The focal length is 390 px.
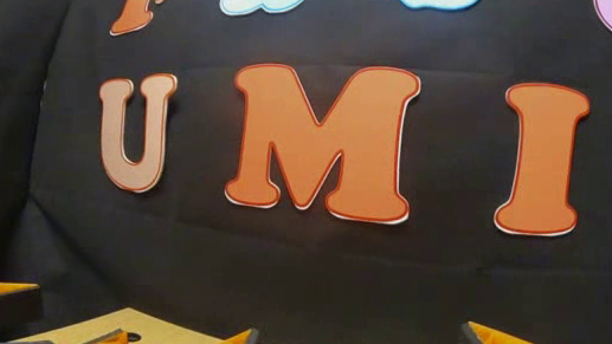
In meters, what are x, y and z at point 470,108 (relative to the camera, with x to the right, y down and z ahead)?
(0.285, -0.128, 0.611)

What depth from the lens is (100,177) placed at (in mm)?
919

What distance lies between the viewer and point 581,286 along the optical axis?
21.31 inches

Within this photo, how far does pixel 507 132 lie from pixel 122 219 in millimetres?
904

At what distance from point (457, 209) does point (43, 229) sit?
3.891 ft

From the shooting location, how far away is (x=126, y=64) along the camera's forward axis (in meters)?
0.888

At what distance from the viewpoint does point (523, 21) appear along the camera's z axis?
1.868 ft

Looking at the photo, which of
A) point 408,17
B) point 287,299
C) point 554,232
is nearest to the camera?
point 554,232

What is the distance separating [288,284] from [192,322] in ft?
1.012

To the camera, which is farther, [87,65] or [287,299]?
[87,65]

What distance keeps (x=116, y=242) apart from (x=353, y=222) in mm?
641

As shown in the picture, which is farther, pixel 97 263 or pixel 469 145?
pixel 97 263

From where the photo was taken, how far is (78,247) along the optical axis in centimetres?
96.5

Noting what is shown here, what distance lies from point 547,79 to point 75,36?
1.267m

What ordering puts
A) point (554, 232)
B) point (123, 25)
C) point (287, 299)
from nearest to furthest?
point (554, 232) < point (287, 299) < point (123, 25)

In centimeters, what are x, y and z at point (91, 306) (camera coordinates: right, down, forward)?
(-66.8, 46.2, 96.4)

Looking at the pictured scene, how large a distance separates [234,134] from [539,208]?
0.608 meters

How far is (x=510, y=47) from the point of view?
1.906 ft

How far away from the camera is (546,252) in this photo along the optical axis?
0.568 metres

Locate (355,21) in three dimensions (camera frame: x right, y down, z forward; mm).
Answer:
(91, -333, 684)

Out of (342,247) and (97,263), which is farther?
(97,263)

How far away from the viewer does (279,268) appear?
75.2 centimetres

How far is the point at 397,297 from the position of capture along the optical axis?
673 mm
